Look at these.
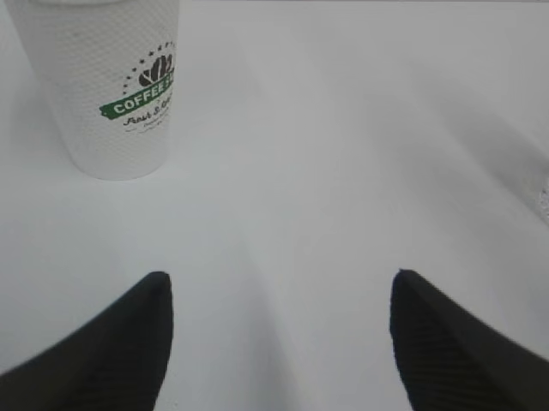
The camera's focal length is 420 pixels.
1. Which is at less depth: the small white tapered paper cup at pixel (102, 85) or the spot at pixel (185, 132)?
small white tapered paper cup at pixel (102, 85)
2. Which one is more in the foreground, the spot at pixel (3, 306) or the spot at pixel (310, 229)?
spot at pixel (3, 306)
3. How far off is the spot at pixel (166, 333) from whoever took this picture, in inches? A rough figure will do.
4
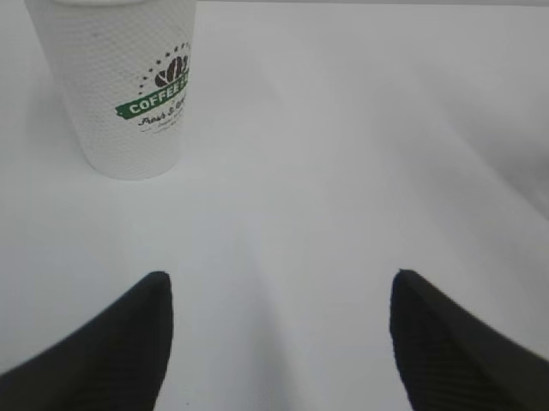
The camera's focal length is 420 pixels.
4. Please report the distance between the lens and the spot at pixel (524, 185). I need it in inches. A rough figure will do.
12
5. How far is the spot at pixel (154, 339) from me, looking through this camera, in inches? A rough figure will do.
4
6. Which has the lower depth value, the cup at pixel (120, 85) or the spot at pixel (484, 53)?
cup at pixel (120, 85)
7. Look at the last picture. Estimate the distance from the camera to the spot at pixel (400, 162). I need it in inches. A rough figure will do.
12
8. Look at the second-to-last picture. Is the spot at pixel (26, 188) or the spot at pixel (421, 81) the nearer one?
spot at pixel (26, 188)
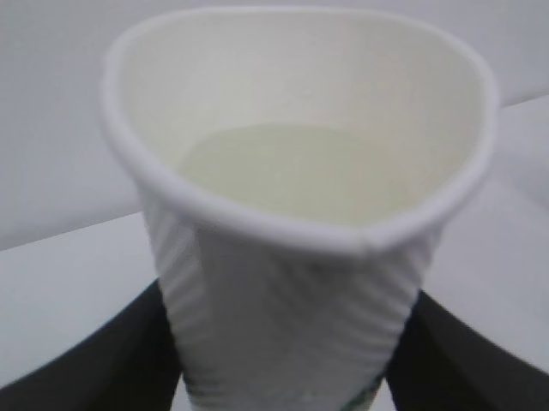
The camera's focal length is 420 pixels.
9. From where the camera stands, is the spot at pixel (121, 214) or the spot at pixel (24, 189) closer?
spot at pixel (24, 189)
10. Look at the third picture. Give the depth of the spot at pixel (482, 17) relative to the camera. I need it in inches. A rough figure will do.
20
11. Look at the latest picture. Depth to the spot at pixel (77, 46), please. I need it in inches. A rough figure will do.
13
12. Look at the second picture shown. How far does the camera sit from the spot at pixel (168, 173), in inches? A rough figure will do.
10
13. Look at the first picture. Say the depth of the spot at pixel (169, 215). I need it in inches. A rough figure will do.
9
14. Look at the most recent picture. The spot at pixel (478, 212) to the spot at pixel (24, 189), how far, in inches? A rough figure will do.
16
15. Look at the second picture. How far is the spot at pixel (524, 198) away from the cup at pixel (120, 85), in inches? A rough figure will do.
10
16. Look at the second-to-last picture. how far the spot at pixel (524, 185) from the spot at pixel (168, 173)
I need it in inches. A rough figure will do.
10
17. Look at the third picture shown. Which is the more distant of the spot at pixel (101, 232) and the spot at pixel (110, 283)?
spot at pixel (101, 232)
